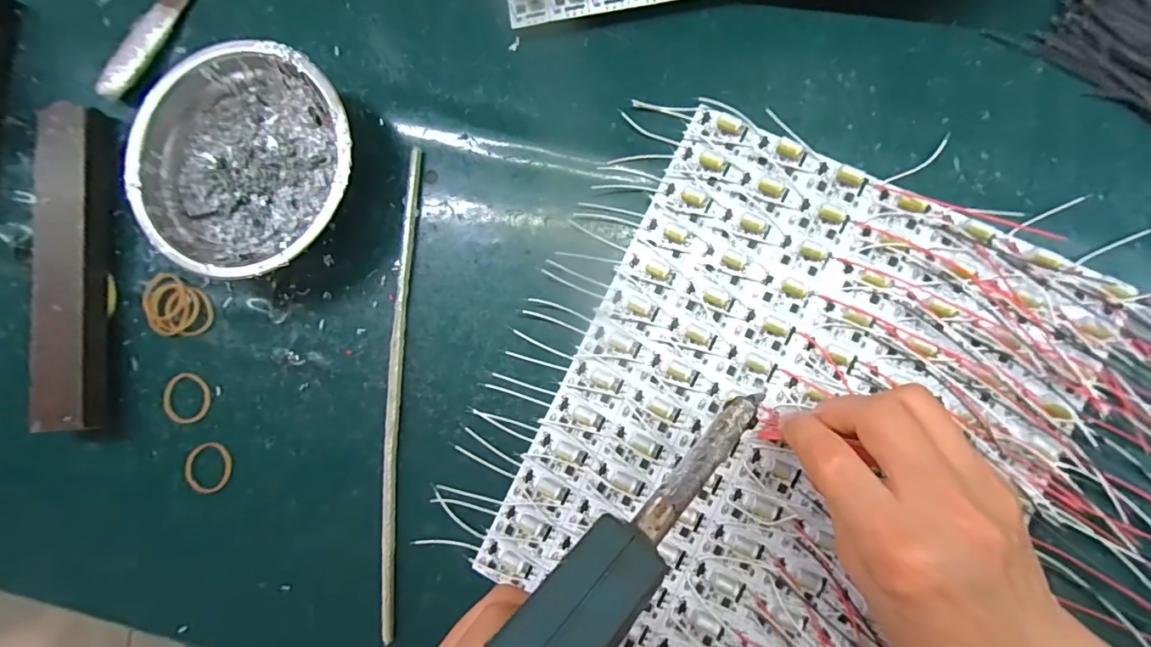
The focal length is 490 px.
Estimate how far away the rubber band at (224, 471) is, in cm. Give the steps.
Edges: (209, 442), (209, 495)
Real span ~ 3.2 cm
Span in pixels = 495 - 442 = 53 px
Depth = focal length * real span / span in pixels = 490 * 3.2 / 53 = 29.6 cm
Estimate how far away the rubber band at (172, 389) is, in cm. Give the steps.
Edges: (186, 372), (186, 424)
Real span ~ 3.2 cm
Span in pixels = 424 - 372 = 52 px
Depth = focal length * real span / span in pixels = 490 * 3.2 / 52 = 30.2 cm
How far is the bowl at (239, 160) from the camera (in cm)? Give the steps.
Edges: (238, 40), (238, 279)
Real span ~ 13.7 cm
Span in pixels = 279 - 40 = 239 px
Depth = focal length * real span / span in pixels = 490 * 13.7 / 239 = 28.1 cm
